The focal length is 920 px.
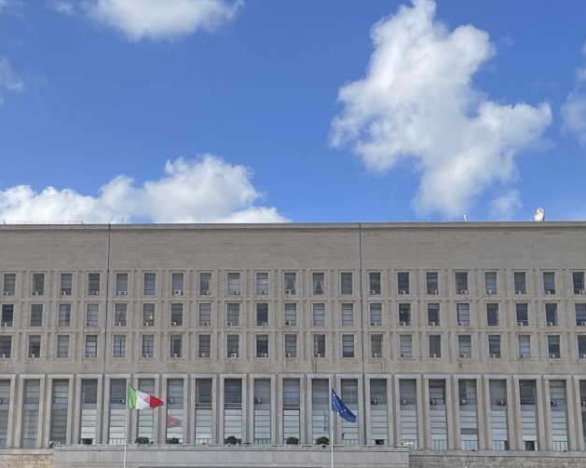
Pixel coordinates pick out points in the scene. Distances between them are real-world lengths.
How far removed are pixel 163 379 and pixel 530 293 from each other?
81.8 feet

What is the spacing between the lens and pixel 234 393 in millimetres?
59813

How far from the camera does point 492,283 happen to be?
62.3 metres

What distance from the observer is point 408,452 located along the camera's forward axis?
56.6 metres

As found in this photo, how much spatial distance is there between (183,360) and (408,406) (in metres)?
15.0

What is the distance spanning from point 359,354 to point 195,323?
1103 centimetres

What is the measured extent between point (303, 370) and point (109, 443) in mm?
13344

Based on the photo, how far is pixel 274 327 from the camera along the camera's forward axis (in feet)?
200

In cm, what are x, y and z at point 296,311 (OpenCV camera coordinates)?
(24, 520, 6157)

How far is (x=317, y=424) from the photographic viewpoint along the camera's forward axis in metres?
59.3

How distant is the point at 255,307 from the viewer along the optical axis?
61330 millimetres

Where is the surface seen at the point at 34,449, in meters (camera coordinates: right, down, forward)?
(-16.52, 13.85, 57.60)

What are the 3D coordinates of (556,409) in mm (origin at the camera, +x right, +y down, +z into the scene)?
(17023, 11429, 60206)

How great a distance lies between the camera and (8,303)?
60.7 metres

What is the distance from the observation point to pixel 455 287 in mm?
61979

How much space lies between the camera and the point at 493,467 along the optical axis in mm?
57980

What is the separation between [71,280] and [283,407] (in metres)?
16.6

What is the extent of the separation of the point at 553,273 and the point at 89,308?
31070 millimetres
